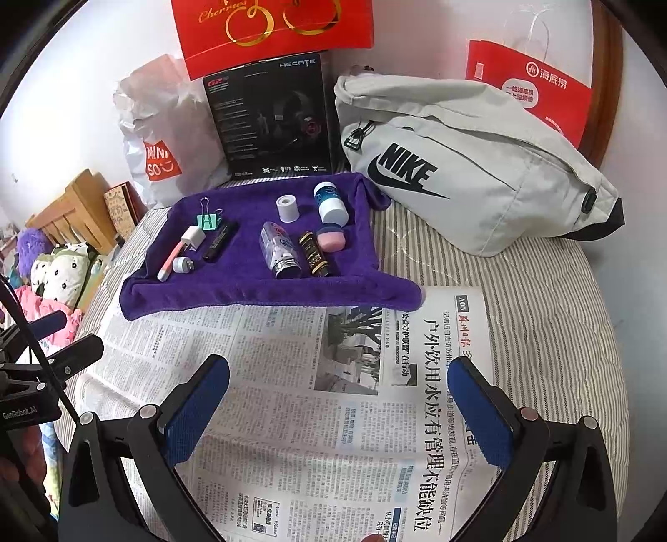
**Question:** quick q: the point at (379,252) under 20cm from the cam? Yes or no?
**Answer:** no

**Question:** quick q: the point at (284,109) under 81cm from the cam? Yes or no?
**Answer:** yes

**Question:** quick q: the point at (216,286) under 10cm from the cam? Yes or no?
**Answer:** no

